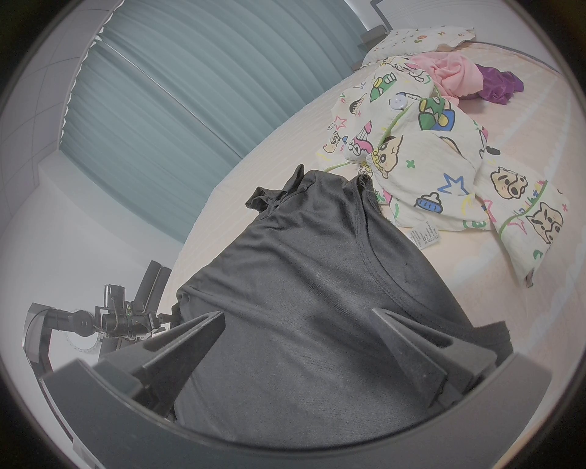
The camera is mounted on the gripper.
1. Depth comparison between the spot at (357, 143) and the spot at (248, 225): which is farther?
the spot at (248, 225)
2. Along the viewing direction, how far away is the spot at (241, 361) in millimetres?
161 mm
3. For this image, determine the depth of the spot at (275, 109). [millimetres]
1160 mm
